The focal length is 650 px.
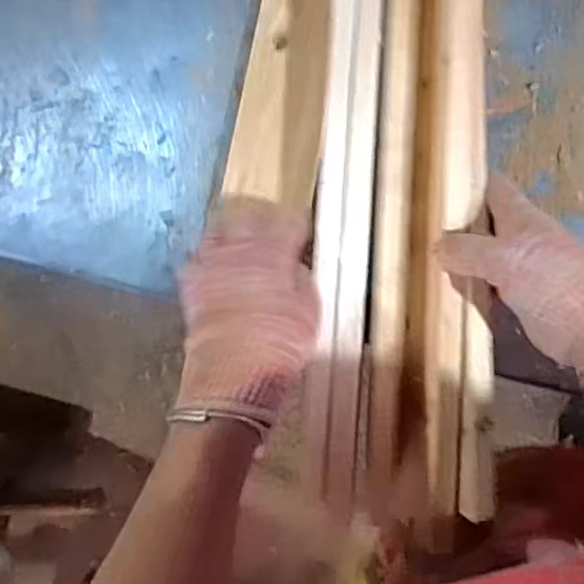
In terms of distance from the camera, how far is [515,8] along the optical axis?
0.550m

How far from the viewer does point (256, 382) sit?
0.427 meters

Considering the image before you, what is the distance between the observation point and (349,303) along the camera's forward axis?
493mm

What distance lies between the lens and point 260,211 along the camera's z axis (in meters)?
0.496

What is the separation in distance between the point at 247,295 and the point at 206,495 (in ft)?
0.399

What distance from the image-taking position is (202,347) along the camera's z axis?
0.446 meters

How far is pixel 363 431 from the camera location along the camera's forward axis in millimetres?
508

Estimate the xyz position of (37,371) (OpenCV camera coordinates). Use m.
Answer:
(-0.504, 0.143, 1.412)

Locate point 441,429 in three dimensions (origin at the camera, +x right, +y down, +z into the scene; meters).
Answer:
(0.113, 0.097, 0.500)

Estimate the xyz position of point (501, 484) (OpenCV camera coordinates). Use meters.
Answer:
(0.233, 0.203, 0.747)

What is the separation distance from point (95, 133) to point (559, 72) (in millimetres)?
436

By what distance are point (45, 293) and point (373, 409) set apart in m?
1.035

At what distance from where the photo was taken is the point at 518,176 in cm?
55.6

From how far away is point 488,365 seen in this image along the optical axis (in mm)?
493

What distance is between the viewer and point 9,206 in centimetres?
62.4

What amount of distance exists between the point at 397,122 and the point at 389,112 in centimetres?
1.0
